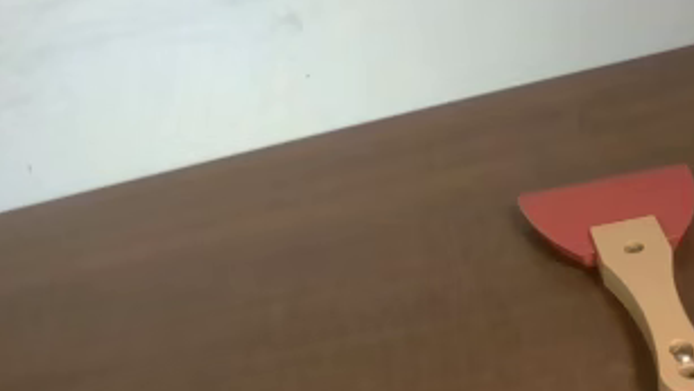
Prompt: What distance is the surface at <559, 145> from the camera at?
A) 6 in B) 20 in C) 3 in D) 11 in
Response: B

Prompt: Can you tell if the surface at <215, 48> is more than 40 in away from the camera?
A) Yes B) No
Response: B

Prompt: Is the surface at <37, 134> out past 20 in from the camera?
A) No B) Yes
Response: B

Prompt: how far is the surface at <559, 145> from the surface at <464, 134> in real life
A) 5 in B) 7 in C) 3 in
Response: C

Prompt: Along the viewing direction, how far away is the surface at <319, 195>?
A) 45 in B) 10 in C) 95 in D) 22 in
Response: D

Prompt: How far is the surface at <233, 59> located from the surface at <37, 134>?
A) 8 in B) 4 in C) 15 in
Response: A

